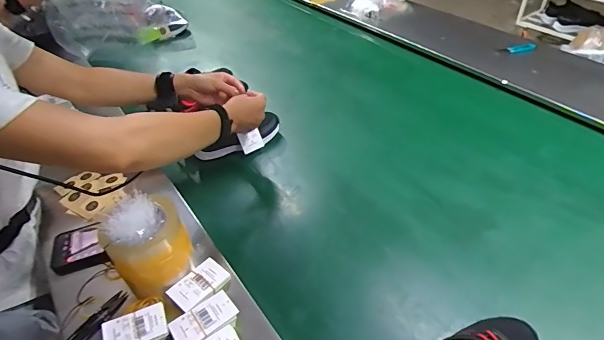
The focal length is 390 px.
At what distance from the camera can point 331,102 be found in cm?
94.2

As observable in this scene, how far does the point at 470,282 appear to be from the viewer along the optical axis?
58.5 centimetres

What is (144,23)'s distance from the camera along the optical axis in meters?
1.274

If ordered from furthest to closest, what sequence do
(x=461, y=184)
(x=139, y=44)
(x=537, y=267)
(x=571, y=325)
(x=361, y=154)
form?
(x=139, y=44) > (x=361, y=154) > (x=461, y=184) > (x=537, y=267) > (x=571, y=325)

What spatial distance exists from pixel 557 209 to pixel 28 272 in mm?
903

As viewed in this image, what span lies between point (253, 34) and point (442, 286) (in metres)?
1.017

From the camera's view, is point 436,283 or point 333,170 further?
point 333,170

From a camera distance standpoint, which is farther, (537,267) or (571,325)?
(537,267)

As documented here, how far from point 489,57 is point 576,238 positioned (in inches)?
22.67

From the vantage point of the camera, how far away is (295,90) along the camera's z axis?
1.014 metres

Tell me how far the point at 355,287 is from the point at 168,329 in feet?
0.886

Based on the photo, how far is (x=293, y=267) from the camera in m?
0.622

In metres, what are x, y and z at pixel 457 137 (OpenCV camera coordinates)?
(0.321, -0.067, 0.799)

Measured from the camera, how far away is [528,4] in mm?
2281

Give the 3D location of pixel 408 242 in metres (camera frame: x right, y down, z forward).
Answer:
(0.176, 0.120, 0.639)

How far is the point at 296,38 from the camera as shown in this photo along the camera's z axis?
1.270m

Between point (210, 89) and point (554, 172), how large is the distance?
26.96 inches

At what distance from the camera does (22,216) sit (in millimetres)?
659

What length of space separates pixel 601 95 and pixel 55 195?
116.3 centimetres

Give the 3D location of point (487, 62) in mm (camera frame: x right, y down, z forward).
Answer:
(488, -282, 1017)

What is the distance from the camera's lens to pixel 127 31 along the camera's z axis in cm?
122.6

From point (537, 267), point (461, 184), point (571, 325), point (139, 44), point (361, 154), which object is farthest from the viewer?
point (139, 44)

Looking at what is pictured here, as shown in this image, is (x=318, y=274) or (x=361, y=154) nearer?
(x=318, y=274)
